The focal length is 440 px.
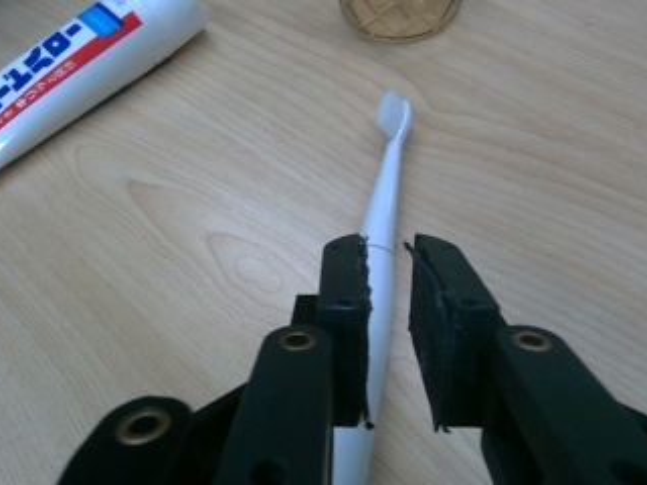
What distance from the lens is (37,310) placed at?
201mm

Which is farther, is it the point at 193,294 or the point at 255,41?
the point at 255,41

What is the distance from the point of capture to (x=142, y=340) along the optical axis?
0.187m

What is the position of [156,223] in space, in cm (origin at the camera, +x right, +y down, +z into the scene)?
(-7.9, -0.9, 21.3)

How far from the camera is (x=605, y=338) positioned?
16.0 cm

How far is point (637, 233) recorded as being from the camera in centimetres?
17.6

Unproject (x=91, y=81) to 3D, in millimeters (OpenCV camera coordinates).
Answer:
(-121, -84, 236)

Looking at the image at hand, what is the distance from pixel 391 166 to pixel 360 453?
0.121 m

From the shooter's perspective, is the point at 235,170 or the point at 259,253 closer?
the point at 259,253

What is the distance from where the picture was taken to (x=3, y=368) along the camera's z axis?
19.1 cm

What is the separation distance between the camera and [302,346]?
71mm

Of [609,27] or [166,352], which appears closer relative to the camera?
[166,352]

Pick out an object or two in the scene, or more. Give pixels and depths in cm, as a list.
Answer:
- toothbrush (385,190): 19.5 cm

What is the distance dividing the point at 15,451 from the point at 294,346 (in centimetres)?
16.6

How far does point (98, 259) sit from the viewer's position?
20.9cm

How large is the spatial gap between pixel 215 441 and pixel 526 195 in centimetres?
17.3

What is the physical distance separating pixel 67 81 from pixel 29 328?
125 millimetres

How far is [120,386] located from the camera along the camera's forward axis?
0.180m
